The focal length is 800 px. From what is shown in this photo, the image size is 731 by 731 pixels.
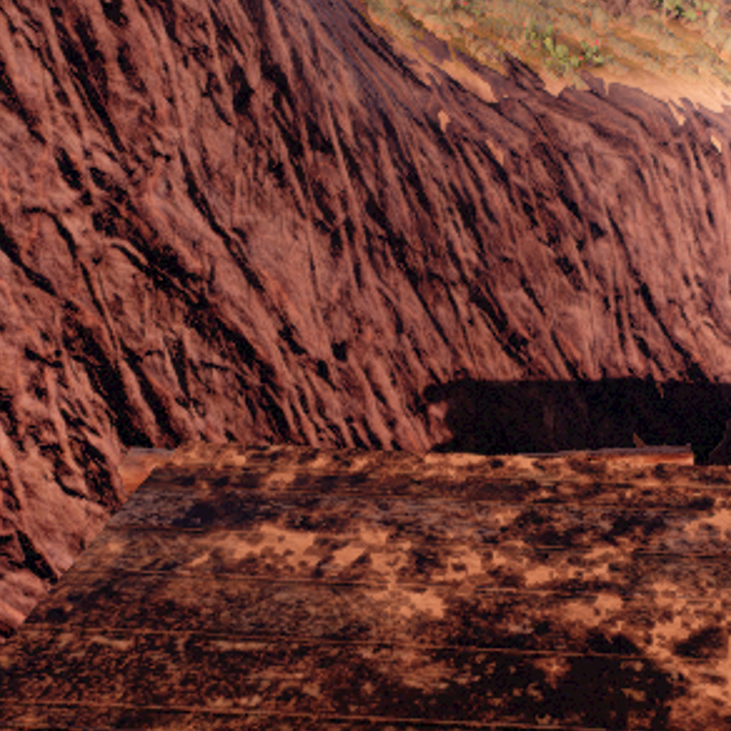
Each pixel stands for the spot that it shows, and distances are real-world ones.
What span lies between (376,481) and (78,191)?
6.23 m

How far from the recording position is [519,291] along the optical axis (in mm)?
11207

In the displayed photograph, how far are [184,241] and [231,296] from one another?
67cm

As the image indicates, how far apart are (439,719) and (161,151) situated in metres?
7.87

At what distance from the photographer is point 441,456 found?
12.3ft

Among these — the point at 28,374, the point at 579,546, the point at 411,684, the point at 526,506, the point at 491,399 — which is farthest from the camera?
the point at 491,399

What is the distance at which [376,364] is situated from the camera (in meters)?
9.84

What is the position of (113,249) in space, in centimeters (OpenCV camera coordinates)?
(-232, -100, 883)

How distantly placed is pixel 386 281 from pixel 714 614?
7.84 m

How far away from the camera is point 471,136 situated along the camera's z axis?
11.7 m

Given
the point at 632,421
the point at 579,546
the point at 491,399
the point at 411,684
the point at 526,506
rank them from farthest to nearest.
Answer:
the point at 632,421 > the point at 491,399 > the point at 526,506 > the point at 579,546 > the point at 411,684

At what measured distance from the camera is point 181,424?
8642 mm

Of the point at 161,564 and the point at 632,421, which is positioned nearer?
the point at 161,564

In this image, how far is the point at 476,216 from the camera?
11139 mm

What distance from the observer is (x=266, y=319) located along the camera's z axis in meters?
9.41

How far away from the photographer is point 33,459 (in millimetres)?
8071

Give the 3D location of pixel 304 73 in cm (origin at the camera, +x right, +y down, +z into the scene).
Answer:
(-53, -307, 997)

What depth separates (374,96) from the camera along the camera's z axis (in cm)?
1073

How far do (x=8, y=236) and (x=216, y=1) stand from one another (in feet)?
10.7

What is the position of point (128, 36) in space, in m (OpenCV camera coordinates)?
(-2.14, -3.04, 9.25)

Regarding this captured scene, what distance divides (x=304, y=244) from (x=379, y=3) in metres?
5.08

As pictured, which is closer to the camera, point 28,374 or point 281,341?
point 28,374

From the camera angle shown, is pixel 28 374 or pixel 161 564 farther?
pixel 28 374
